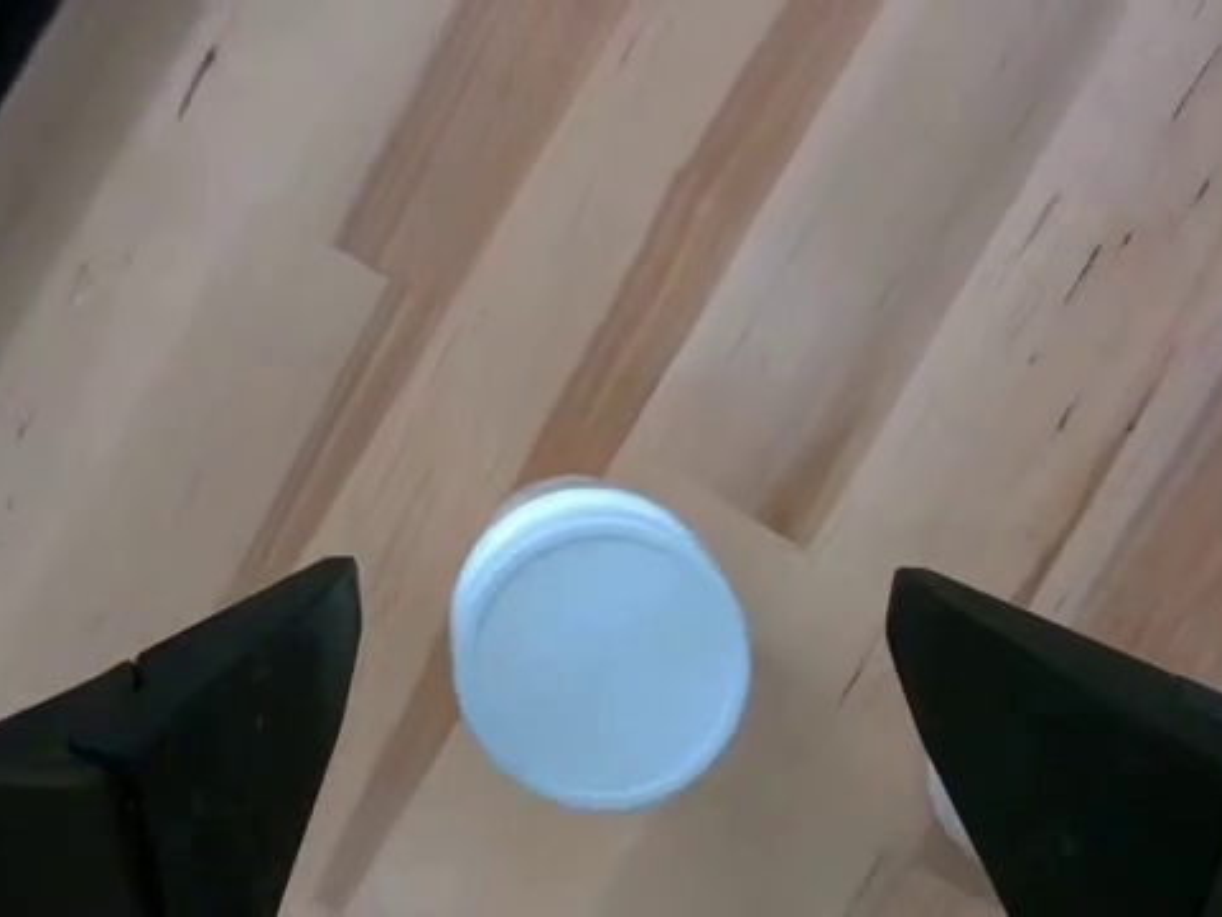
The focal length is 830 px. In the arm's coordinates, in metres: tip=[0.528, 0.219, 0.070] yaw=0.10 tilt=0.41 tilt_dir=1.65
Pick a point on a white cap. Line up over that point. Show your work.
White cap: at (599, 648)
Going straight down, the gripper lands at: (640, 609)
Error right in the image: about -0.005 m
Error up in the image: about -0.003 m
Image right, in the arm's axes = (cos(yaw), sin(yaw)) = (cos(0.10), sin(0.10)) = (0.995, 0.100)
Image up, in the arm's axes = (-sin(yaw), cos(yaw)) = (-0.100, 0.995)
Move = error right * image right + error up * image up = -0.005 * (0.995, 0.100) + (-0.003) * (-0.100, 0.995) = (-0.005, -0.003) m
Target = tip + move = (0.528, 0.219) + (-0.005, -0.003) = (0.523, 0.216) m
Distance to move = sqrt((-0.005)^2 + (-0.003)^2) = 0.006 m
Already lined up (within 0.02 m)? 0.006 < 0.02, so yes
